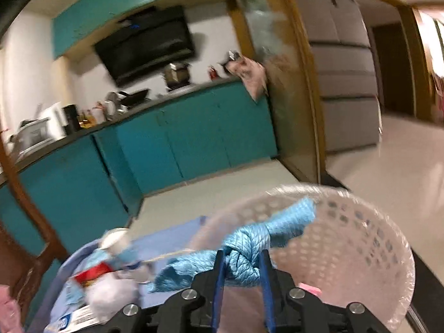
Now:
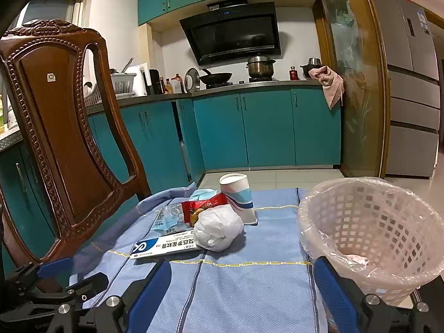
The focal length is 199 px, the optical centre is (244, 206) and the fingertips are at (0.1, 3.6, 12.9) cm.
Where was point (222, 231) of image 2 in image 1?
[106, 307]
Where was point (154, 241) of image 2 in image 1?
[70, 317]
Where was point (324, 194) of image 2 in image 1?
[221, 226]
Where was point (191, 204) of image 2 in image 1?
[83, 276]
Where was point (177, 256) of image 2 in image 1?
[88, 331]
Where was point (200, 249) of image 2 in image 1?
[100, 323]
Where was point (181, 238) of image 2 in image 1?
[86, 313]
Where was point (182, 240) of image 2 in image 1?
[86, 315]
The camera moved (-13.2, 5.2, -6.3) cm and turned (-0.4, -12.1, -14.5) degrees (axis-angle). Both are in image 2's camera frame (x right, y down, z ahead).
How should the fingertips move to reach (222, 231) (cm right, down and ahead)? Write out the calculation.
Same point in image 1: (106, 307)
Lens distortion: too large to triangulate
Depth ≈ 29.2 cm
Right of the camera = (x - centre x) * depth / focal length = (222 - 244) * 29.2 / 199 = -3.2 cm
Down from the camera = (y - centre y) * depth / focal length = (231 - 206) * 29.2 / 199 = 3.7 cm
From the fingertips = (right, down, depth) - fingertips = (-3.2, 3.7, 29.2) - (0.1, 3.6, 12.9) = (-3.3, 0.1, 16.3) cm
Between the fingers? no
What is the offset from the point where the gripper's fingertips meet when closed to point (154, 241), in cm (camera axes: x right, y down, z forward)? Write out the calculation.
Same point in image 1: (70, 317)
Lens distortion: too large to triangulate
Depth ≈ 32.8 cm
Right of the camera ≈ -16.2 cm
Down from the camera ≈ 6.3 cm
From the fingertips = (right, down, depth) - fingertips = (-16.2, 6.3, 32.8) - (0.1, 3.6, 12.9) = (-16.3, 2.7, 19.9) cm
Between the fingers? no
